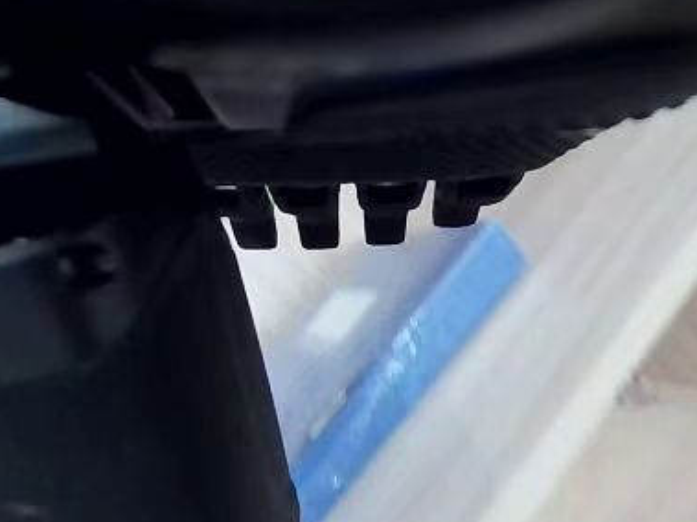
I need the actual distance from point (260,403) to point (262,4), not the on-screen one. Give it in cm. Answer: About 4.7 cm
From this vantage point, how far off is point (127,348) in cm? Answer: About 5.3 cm
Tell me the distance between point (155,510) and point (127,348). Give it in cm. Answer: About 1.9 cm
